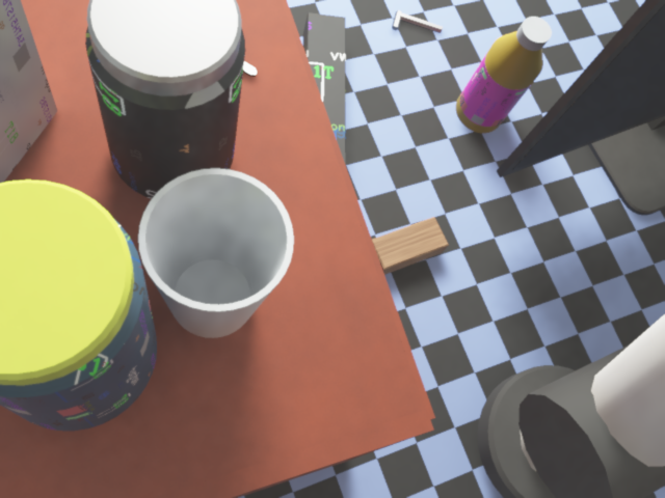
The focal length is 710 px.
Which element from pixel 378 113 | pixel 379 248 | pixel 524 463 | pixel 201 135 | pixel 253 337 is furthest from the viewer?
pixel 378 113

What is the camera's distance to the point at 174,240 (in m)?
0.381

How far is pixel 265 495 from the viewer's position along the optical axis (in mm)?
637

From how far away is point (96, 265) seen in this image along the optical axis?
27.5cm

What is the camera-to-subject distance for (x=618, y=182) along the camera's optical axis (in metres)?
0.813

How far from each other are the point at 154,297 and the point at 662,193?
0.634 m

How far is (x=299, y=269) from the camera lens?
0.441m

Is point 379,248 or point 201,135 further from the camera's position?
point 379,248

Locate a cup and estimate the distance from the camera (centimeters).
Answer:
(215,248), 41.6 centimeters

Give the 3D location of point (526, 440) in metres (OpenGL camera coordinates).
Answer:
(0.164, -0.163, -0.605)

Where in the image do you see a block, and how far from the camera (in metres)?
(409,245), 0.719 metres

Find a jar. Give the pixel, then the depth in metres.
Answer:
(166, 85), 0.323 metres

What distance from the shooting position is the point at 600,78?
0.550 metres

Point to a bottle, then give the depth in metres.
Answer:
(503,77), 0.719 metres

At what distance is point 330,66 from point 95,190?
0.390 meters

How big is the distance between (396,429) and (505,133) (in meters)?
0.495

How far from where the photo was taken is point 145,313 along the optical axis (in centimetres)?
31.5

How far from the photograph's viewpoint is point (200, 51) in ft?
1.073

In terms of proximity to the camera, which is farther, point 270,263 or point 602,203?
point 602,203

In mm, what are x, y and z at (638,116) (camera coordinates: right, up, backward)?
(307, 133, -715)

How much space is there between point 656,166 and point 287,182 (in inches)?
21.71
